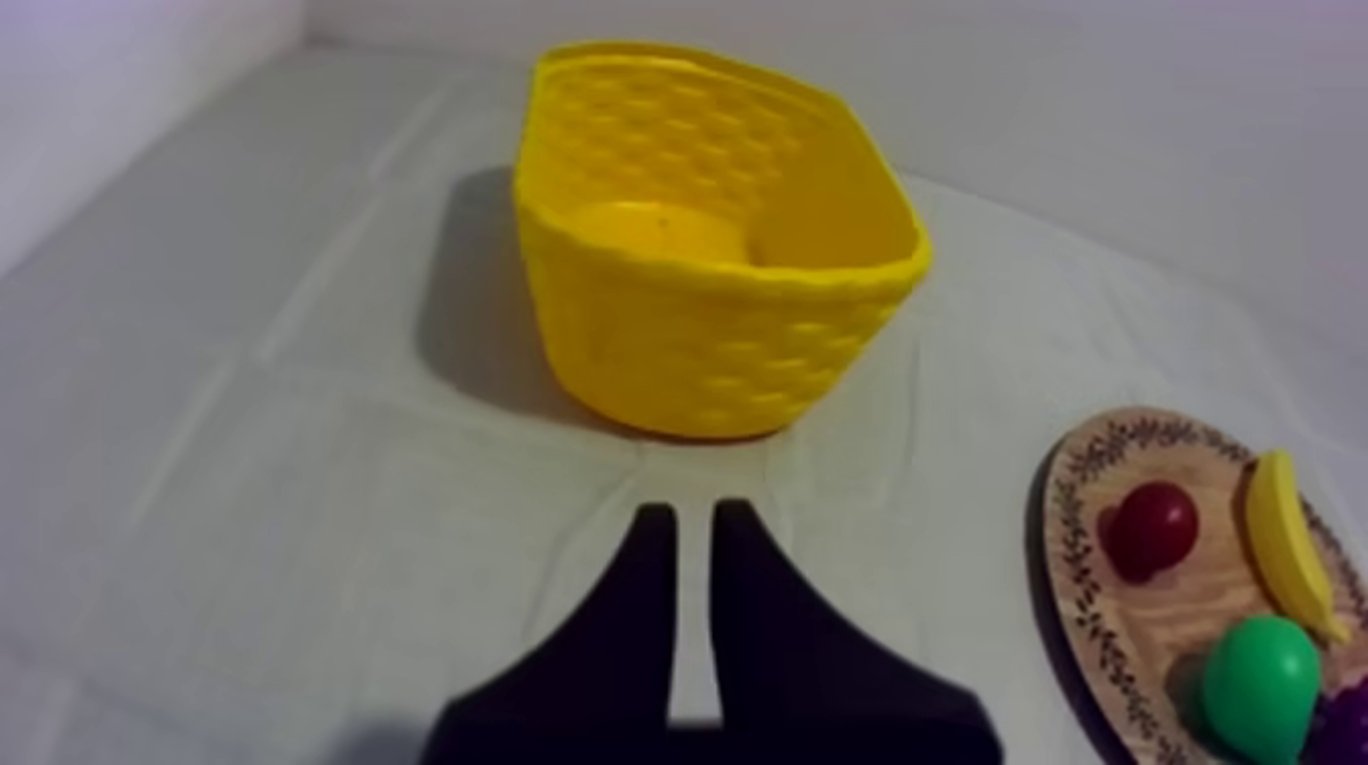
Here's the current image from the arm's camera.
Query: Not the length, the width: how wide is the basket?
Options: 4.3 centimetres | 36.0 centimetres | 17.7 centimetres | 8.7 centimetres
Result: 17.7 centimetres
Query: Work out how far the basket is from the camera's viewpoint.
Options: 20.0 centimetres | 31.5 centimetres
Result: 31.5 centimetres
